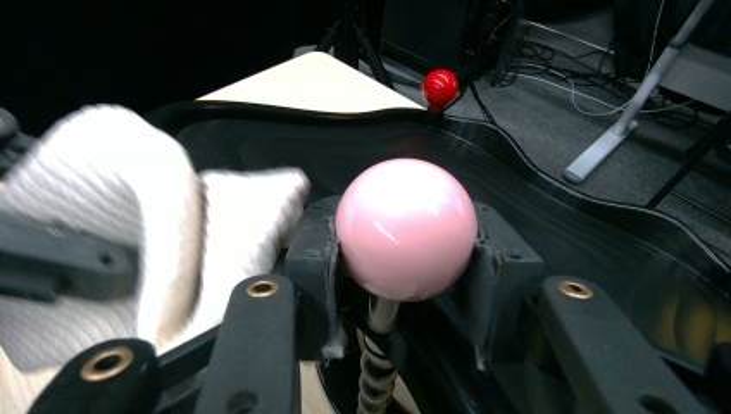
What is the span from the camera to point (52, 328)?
3.71 inches

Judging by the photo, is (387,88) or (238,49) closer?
(387,88)

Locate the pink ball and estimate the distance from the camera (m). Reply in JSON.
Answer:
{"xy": [406, 230], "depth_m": 0.075}

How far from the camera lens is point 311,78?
1.929 feet

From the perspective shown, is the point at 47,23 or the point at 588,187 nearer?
the point at 47,23

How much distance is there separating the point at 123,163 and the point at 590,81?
213.2 centimetres

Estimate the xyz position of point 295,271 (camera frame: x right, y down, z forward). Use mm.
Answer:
(-14, 13, 74)

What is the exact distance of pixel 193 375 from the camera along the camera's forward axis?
64mm

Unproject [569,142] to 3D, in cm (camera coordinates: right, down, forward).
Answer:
(82.4, -25.9, 149.9)

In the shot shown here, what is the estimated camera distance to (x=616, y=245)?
257mm

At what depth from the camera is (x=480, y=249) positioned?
0.08 m

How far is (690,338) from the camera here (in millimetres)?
198

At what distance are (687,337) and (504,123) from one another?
1488 millimetres

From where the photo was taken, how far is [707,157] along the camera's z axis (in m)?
1.45

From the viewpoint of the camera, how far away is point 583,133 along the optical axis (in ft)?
5.03

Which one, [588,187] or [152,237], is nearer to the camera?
[152,237]

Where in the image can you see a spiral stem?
(374, 382)

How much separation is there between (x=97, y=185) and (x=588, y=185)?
1.53 m

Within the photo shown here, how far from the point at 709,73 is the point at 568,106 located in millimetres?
497
